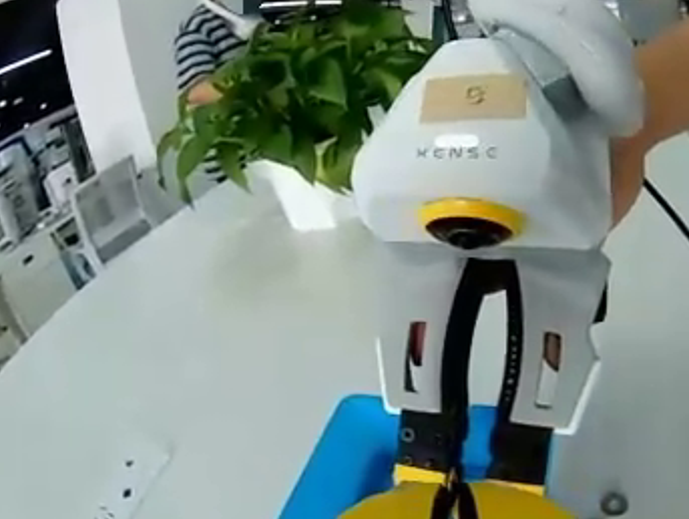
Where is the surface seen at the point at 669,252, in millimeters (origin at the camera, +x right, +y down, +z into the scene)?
(325, -13, 338)

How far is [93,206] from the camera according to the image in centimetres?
205.4

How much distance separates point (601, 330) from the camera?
0.285m

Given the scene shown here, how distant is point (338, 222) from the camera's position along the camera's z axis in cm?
63.1

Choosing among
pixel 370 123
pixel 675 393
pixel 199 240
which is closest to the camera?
pixel 675 393

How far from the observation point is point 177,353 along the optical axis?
451 mm

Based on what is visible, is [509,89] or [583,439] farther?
[583,439]

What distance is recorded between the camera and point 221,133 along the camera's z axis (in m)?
0.511

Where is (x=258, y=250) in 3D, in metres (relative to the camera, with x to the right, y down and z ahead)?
(-0.133, -0.015, 0.640)

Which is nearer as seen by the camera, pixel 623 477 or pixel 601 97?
pixel 601 97

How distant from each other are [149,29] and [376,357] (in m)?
3.209

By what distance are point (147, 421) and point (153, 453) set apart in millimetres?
49

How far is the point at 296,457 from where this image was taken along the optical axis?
0.277 m

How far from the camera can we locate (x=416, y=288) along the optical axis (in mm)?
158

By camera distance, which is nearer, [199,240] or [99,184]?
[199,240]

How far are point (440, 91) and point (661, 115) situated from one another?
12.7 centimetres

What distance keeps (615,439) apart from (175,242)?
0.818m

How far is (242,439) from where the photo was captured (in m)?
0.308

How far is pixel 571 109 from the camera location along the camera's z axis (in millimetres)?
95

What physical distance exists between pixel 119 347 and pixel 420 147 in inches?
21.50

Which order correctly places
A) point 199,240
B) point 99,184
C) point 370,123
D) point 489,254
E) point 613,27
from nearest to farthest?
point 613,27
point 489,254
point 370,123
point 199,240
point 99,184

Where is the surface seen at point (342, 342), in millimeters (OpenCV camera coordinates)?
(-3, 74, 379)

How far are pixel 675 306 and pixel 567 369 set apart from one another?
0.811 ft
